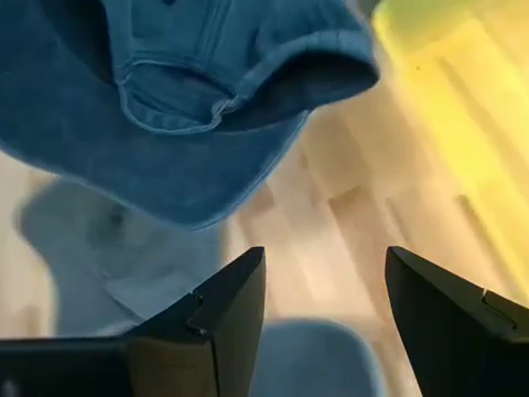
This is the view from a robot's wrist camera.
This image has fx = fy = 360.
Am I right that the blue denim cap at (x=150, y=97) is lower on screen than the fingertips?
no
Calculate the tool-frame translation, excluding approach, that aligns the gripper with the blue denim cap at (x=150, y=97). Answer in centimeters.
left: 10.1 cm / up: 3.7 cm
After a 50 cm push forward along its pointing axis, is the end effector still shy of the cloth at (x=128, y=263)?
no
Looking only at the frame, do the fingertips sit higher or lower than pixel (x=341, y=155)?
lower
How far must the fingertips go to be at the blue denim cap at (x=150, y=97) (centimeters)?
about 16.9 cm
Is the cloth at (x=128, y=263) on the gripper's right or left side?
left
